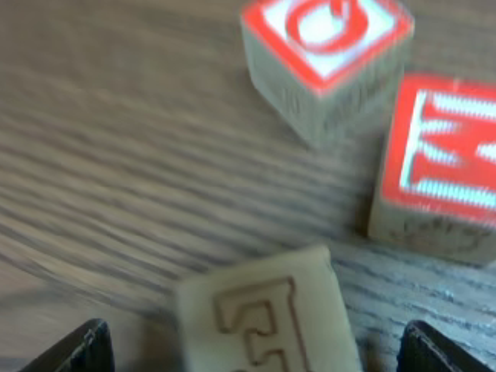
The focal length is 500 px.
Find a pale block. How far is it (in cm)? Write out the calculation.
Position in the image: (268, 343)
Edges: (187, 366), (349, 327)
Size in the image = √((349 − 187)² + (366 − 327)²) = 167 px
True size ≈ 3.0 cm
Distance = focal length × true size ÷ size in the image = 500 × 3.0 ÷ 167 = 9.0 cm
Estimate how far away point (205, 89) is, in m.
0.147
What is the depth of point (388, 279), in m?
0.121
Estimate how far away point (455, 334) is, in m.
0.115
